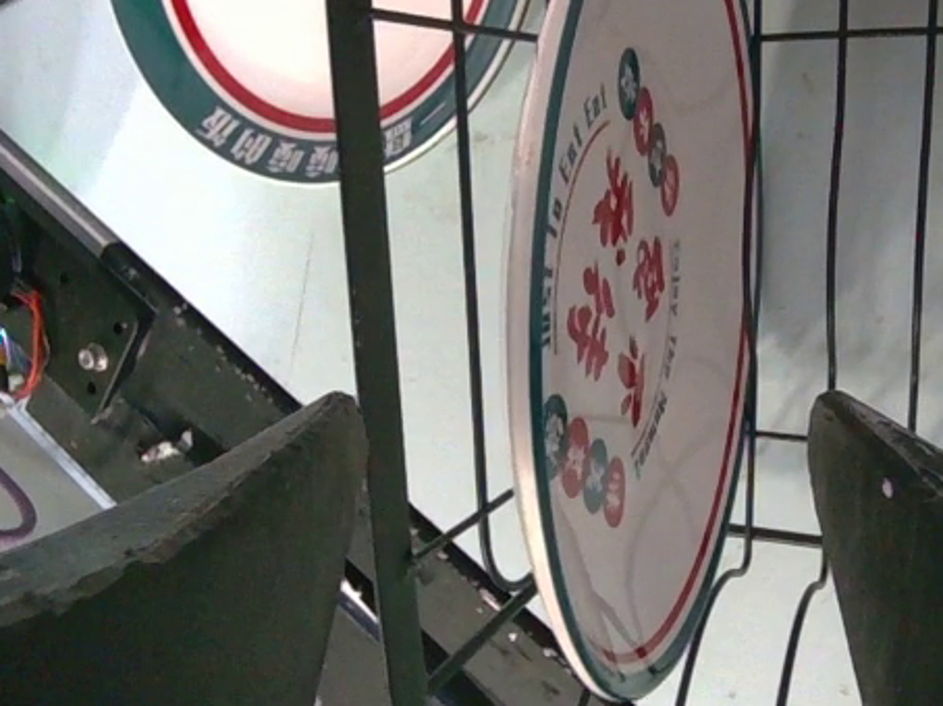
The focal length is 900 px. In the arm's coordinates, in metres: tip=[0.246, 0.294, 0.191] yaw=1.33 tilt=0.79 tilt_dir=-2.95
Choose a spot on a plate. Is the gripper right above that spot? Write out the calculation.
Plate: pixel (632, 252)
Going straight down, the gripper lands at: (582, 407)
Offset right in the picture: about -0.006 m, after correcting for the viewing angle (in raw pixels, the point is right of the landing spot)
Offset up in the picture: about 0.021 m
Picture right, in the arm's axes = (cos(yaw), sin(yaw)) = (cos(1.33), sin(1.33)) = (0.238, 0.971)
Picture up, in the arm's axes = (-sin(yaw), cos(yaw)) = (-0.971, 0.238)
Move = offset right * picture right + offset up * picture up = -0.006 * (0.238, 0.971) + 0.021 * (-0.971, 0.238) = (-0.022, -0.001) m
New position = tip + move = (0.246, 0.294) + (-0.022, -0.001) = (0.224, 0.293) m
Distance to move = sqrt((-0.022)^2 + (-0.001)^2) = 0.022 m
Lined up (within 0.02 m)? 0.022 >= 0.02, so no
